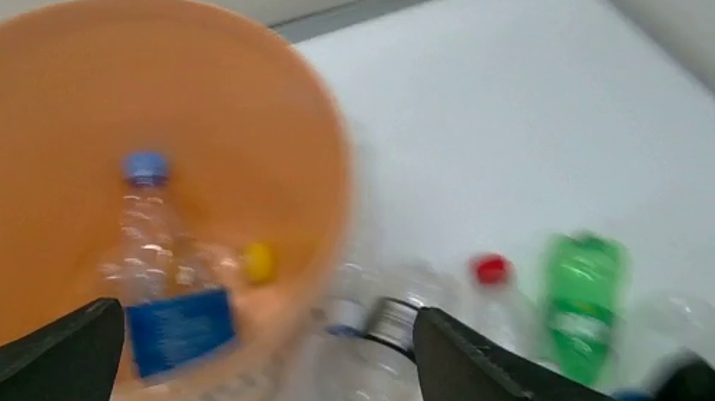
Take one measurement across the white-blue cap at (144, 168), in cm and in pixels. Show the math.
True span ≈ 3.3 cm
Edge pixels: (123, 168), (167, 168)
Apparent span = 167 − 123 = 44 px
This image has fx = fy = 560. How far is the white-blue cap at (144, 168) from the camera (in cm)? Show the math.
Distance = focal length × true span ÷ apparent span = 560 × 3.3 ÷ 44 = 42.0 cm
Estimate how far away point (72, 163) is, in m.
0.39
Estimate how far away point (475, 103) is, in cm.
62.0
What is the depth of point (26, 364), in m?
0.10
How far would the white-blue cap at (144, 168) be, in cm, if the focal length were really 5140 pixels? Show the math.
Distance = focal length × true span ÷ apparent span = 5140 × 3.3 ÷ 44 = 385.5 cm
